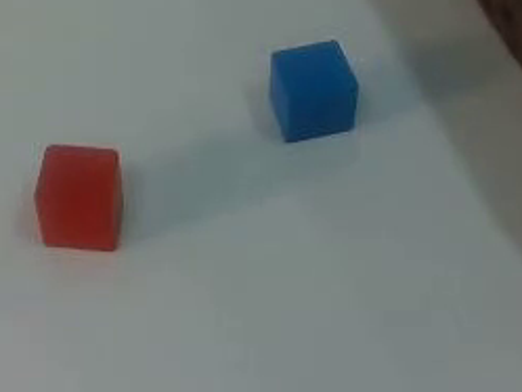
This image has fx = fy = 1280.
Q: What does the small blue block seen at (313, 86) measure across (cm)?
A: roughly 3.7 cm
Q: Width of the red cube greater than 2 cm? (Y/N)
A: Y
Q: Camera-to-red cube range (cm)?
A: It's about 47.9 cm away.
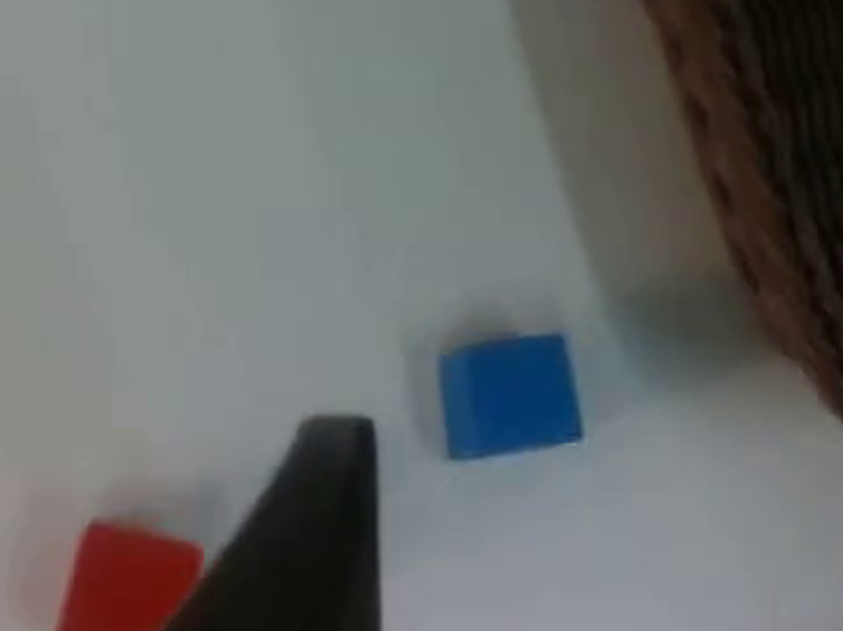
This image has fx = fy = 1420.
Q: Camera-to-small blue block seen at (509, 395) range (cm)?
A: It's about 36.7 cm away.
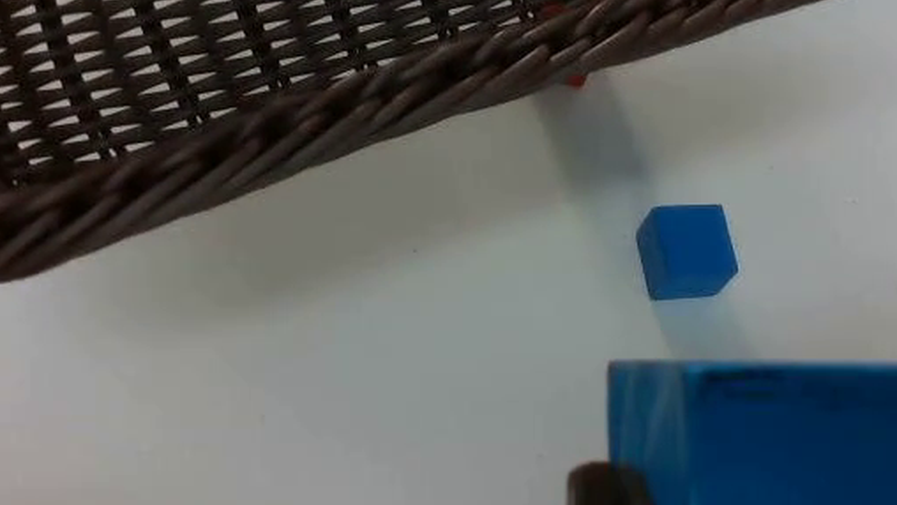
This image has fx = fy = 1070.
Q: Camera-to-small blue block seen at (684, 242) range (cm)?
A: It's about 41.6 cm away.
